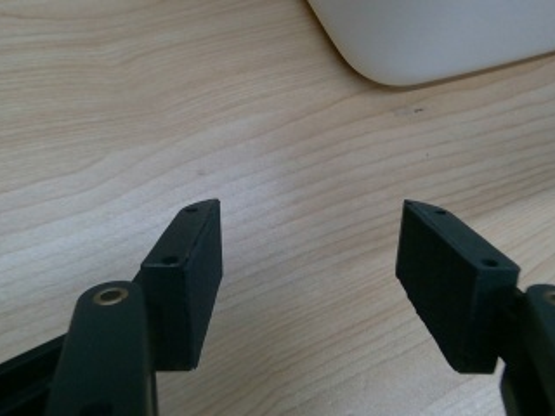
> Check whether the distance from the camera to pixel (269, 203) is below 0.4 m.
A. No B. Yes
B.
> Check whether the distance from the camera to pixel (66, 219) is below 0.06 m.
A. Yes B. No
B.
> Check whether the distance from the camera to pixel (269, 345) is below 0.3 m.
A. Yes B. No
A.
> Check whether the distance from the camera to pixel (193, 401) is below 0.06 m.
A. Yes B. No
B.
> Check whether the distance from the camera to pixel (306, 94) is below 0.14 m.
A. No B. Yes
A.
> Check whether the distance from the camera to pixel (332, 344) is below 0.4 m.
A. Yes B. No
A.
